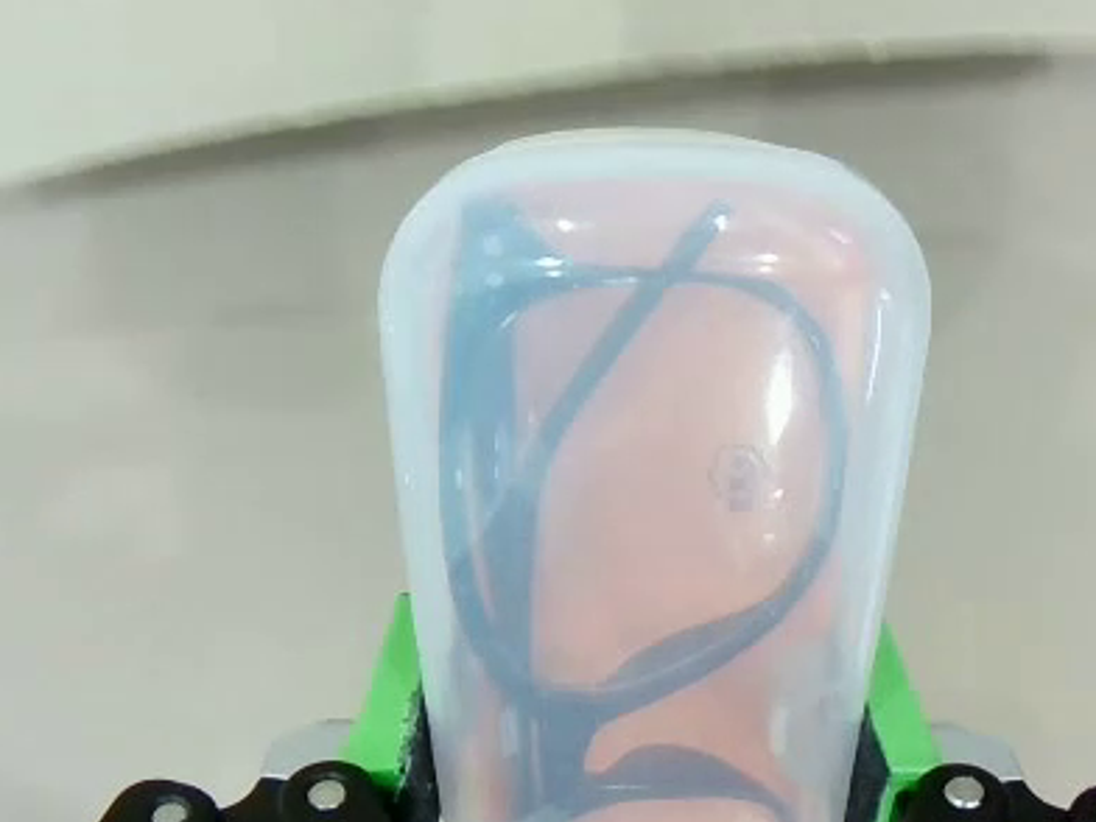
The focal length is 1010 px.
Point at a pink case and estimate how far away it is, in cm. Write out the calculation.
Pixel: (650, 409)
Edges: (406, 570), (887, 570)
Size in the image = 887 − 406 = 481 px
Physical size ≈ 5.6 cm
Depth = focal length × physical size / size in the image = 1010 × 5.6 / 481 = 11.8 cm
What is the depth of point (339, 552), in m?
0.294
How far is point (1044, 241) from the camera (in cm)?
26.6
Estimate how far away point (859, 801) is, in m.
0.116
